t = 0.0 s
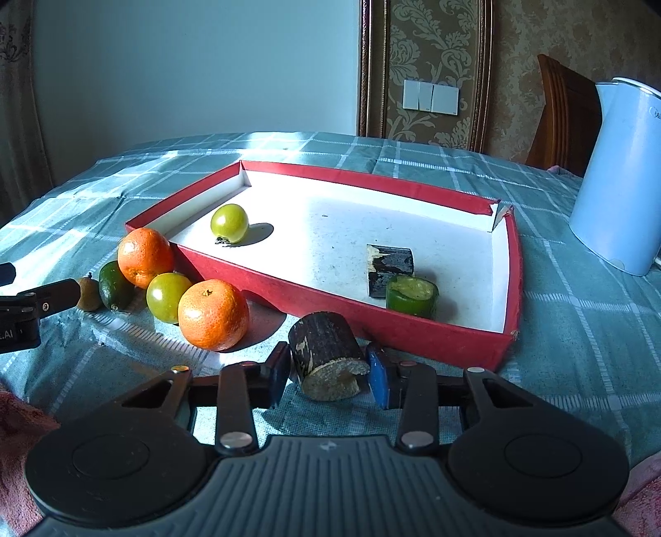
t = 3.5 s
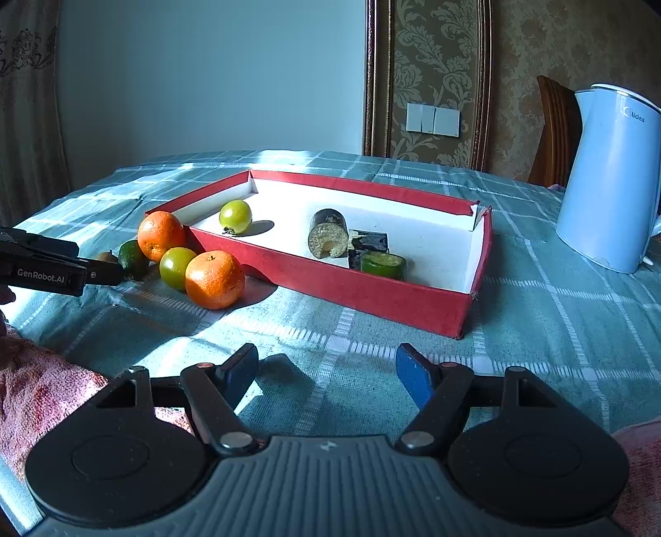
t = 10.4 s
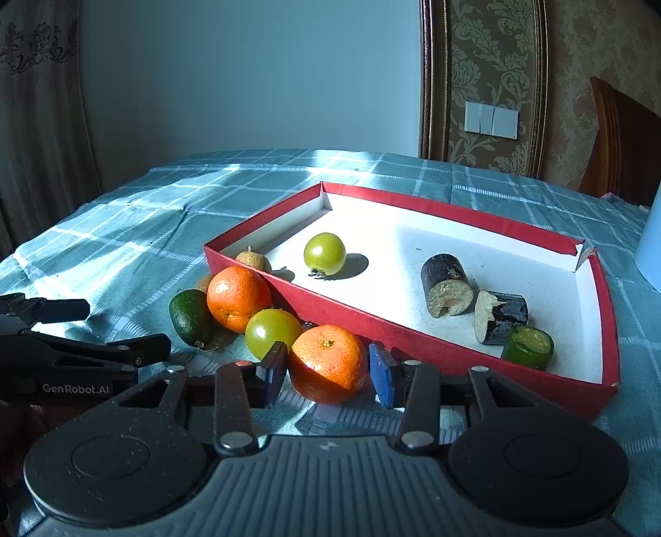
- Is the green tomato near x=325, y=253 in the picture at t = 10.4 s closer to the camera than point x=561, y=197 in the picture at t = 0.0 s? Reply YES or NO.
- YES.
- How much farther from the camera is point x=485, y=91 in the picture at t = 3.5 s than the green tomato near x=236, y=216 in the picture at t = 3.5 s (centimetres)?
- 46.9 centimeters.
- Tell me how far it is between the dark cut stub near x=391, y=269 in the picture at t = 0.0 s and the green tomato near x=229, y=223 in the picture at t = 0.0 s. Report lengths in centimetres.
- 14.0 centimeters.
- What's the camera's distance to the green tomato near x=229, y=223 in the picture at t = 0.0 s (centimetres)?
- 24.8 centimeters.
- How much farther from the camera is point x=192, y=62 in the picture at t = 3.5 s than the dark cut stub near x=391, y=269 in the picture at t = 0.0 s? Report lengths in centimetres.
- 58.3 centimeters.
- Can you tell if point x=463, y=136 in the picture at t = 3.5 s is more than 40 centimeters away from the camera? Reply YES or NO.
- YES.
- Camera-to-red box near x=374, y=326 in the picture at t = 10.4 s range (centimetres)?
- 17.2 centimeters.
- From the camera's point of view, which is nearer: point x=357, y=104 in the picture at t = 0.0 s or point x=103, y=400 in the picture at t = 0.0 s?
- Point x=103, y=400 in the picture at t = 0.0 s.
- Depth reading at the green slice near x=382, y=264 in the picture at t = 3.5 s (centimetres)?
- 19.6 centimeters.
